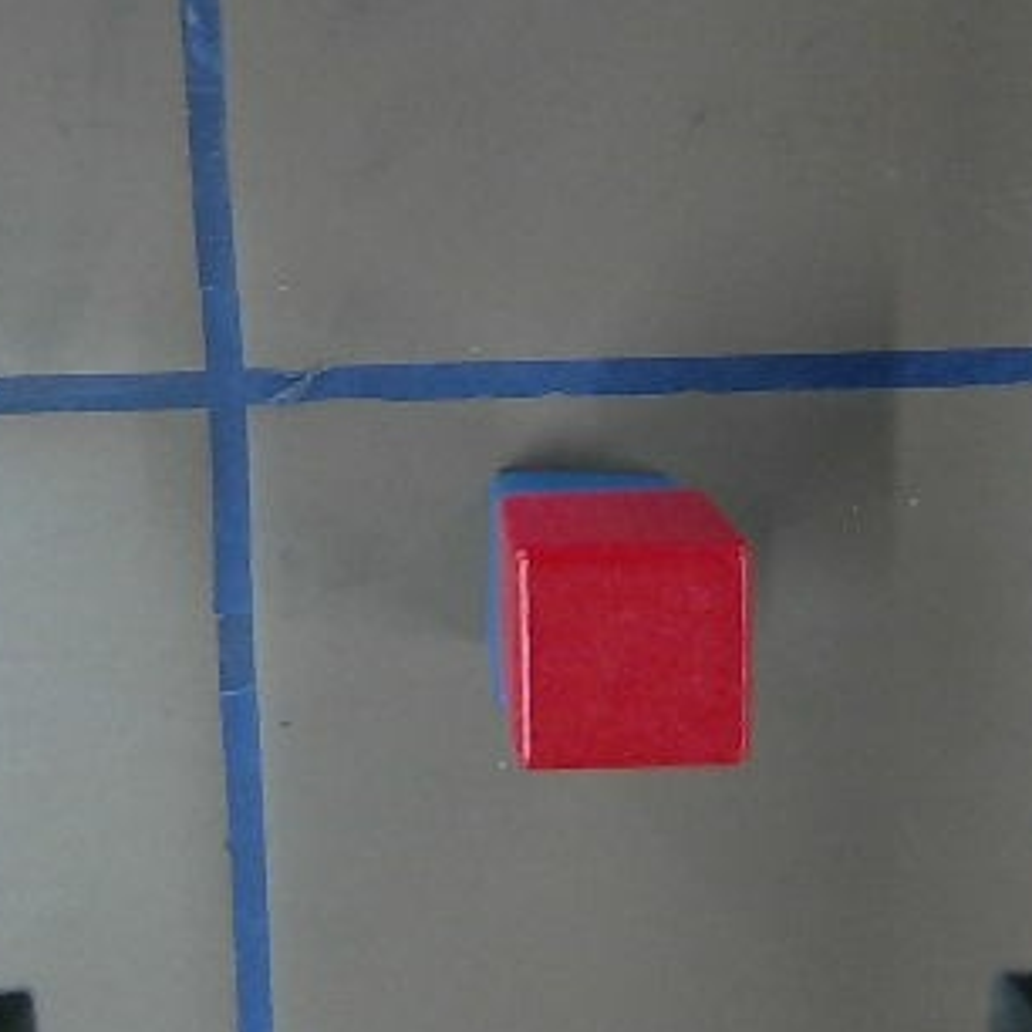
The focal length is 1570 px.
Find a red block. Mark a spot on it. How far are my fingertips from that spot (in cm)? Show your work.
Where the fingertips would meet: at (503, 1016), depth ≈ 16.0 cm
Red block: at (625, 585), depth ≈ 32.7 cm
Forward = object depth − fingertip depth = 32.7 − 16.0 = 16.7 cm
Right of the fingertips ≈ 3.8 cm
Down from the fingertips ≈ -3.0 cm
Total distance = √(forward² + right² + down²) = √(16.7² + 3.8² + (-3.0)²) = 17.4 cm
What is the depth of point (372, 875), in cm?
43.9
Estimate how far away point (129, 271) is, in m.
0.40
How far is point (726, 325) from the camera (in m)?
0.41
